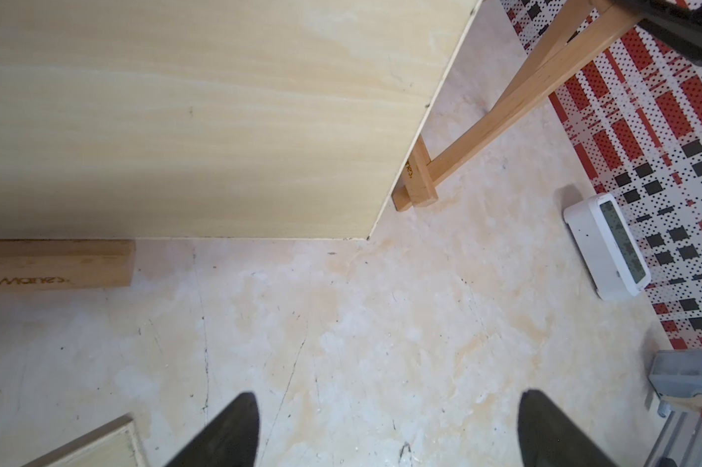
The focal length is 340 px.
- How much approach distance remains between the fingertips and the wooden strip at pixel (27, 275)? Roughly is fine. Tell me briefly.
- Roughly 7 centimetres ahead of the tips.
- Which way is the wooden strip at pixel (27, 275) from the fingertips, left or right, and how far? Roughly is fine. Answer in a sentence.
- My estimate is 17 centimetres to the left.
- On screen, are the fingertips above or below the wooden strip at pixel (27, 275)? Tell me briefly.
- The fingertips appear below the wooden strip at pixel (27, 275) in the frame.
